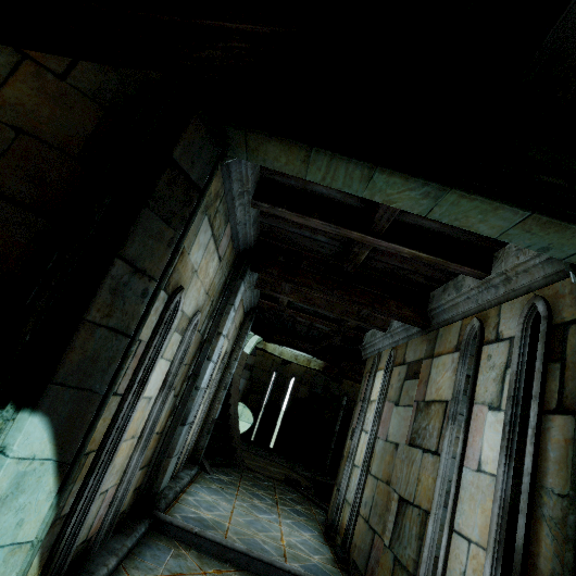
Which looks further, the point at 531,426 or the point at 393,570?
the point at 393,570

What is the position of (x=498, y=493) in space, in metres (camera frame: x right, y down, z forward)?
(1.74, 1.72, 3.03)

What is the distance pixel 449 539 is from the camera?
136 inches

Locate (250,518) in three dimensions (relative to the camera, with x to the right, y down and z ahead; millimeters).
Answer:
(-699, 4154, 6232)

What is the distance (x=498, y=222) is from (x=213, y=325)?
150 inches

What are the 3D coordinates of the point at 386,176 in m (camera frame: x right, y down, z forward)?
(0.65, -0.75, 2.38)

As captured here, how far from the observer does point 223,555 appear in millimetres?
4413

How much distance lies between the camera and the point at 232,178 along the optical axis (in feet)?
11.7

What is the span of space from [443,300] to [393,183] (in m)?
3.16

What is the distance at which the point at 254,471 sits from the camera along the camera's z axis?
10.3 meters

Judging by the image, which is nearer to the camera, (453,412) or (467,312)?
(453,412)

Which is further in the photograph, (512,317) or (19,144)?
(512,317)

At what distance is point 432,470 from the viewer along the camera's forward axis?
421 centimetres

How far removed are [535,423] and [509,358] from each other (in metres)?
0.79

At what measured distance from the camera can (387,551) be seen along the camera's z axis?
4557mm

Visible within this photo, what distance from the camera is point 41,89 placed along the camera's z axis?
6.31ft

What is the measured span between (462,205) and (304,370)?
15538 mm

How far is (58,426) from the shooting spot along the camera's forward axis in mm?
1733

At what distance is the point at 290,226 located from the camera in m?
5.09

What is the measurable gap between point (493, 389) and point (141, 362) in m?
3.39

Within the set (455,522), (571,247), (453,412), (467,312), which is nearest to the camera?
(571,247)

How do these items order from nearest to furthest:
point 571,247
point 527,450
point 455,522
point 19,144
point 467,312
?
point 19,144 < point 571,247 < point 527,450 < point 455,522 < point 467,312

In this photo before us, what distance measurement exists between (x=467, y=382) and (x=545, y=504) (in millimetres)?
1657
